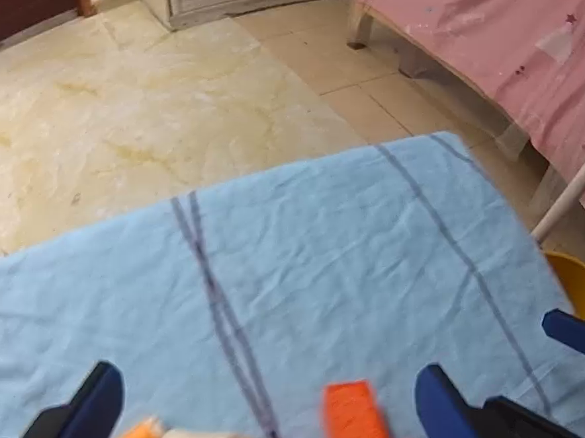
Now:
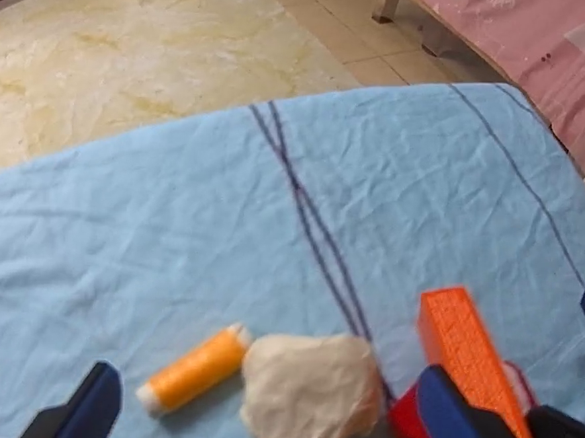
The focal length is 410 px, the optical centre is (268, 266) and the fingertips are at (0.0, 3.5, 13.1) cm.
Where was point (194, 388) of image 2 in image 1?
out of view
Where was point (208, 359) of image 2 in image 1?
out of view
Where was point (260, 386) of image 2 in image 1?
out of view
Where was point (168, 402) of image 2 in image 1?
out of view
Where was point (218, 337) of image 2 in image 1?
[137, 429]
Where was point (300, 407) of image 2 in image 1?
out of view
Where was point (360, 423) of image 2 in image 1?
out of view
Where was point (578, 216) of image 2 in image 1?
[516, 271]
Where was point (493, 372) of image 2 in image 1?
out of view
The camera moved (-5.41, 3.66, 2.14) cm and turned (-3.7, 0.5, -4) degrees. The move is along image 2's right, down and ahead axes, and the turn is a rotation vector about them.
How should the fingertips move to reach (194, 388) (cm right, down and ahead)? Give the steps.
Same point in image 1: out of view, so can't triangulate
Depth by eye: about 16.9 cm
Right of the camera: about -3.2 cm
Down from the camera: about 5.3 cm
From the fingertips = (right, down, depth) - fingertips = (-3.2, 5.3, 16.9) - (0.0, 3.5, 13.1) = (-3.2, 1.8, 3.8) cm
Between the fingers? no
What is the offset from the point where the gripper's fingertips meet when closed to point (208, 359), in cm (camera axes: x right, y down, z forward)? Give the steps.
Same point in image 1: out of view, so can't triangulate
Depth by eye: about 17.3 cm
Right of the camera = (x - centre x) * depth / focal length = (208 - 268) * 17.3 / 410 = -2.5 cm
Down from the camera = (y - centre y) * depth / focal length = (359 - 266) * 17.3 / 410 = 3.9 cm
From the fingertips = (right, down, depth) - fingertips = (-2.5, 3.9, 17.3) - (0.0, 3.5, 13.1) = (-2.5, 0.4, 4.2) cm
Between the fingers? no
